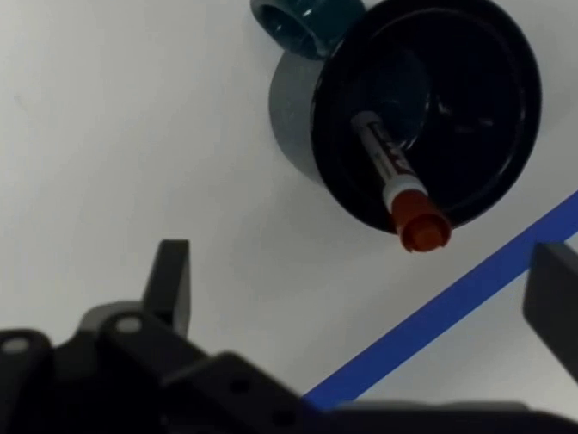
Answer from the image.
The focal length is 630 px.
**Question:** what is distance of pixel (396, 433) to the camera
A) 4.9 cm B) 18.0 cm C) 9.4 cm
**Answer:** C

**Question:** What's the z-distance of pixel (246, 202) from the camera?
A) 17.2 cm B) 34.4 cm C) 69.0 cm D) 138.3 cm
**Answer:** B

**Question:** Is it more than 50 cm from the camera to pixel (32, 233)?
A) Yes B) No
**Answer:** B

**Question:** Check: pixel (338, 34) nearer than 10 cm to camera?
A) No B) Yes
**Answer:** A

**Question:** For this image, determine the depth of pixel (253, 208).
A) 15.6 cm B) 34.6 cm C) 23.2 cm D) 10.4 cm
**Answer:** B

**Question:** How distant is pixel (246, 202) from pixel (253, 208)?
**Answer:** 0.5 cm.

